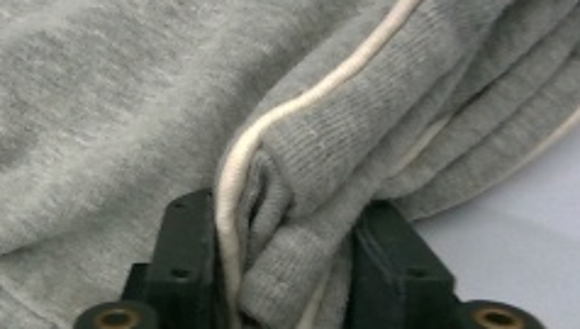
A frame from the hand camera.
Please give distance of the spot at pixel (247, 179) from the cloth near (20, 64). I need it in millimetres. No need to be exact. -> roughly 55 mm
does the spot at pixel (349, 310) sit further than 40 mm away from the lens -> yes
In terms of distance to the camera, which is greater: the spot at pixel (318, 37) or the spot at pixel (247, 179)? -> It's the spot at pixel (318, 37).
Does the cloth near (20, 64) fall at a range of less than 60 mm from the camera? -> no
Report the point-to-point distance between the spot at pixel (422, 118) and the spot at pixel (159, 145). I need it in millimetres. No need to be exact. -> Looks like 44 mm.
